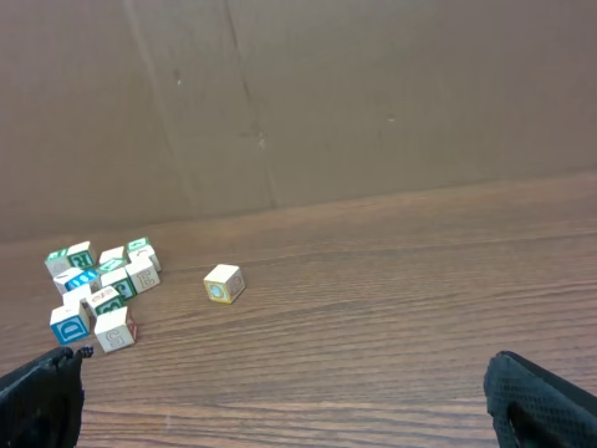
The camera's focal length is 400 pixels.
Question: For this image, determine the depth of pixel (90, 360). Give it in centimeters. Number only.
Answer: 40.2

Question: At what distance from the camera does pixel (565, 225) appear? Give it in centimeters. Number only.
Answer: 44.9

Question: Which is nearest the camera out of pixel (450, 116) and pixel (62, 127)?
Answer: pixel (450, 116)

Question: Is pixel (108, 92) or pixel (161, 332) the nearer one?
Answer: pixel (161, 332)

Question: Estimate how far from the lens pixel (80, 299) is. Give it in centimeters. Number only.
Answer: 45.7

